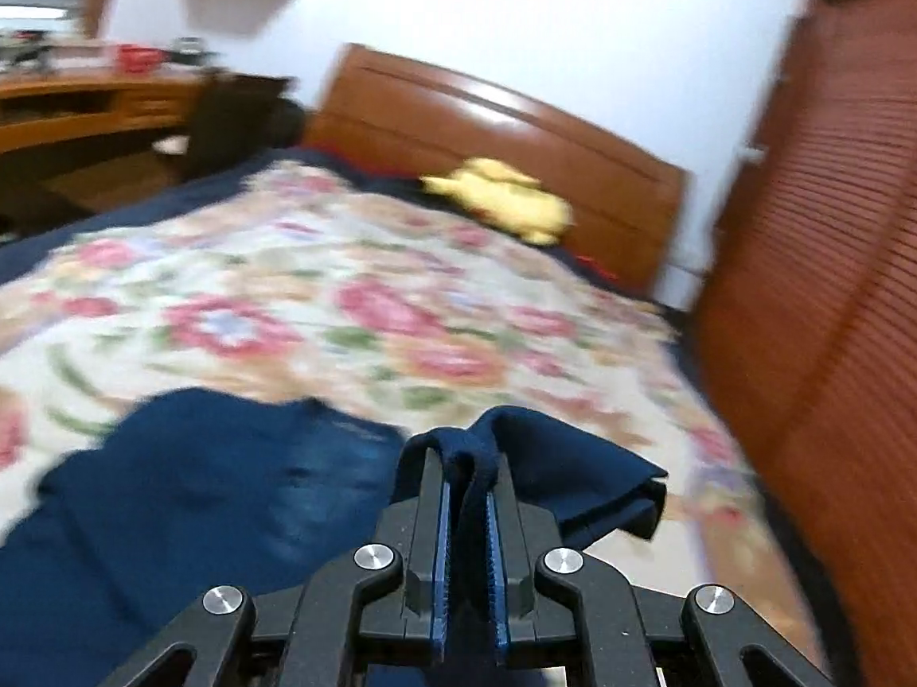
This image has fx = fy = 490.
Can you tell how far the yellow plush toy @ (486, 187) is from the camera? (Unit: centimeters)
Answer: 156.9 centimeters
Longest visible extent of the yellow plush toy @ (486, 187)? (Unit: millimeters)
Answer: 421 millimeters
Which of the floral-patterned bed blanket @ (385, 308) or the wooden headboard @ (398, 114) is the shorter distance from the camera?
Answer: the floral-patterned bed blanket
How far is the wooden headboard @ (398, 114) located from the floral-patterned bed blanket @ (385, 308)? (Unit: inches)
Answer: 42.9 inches
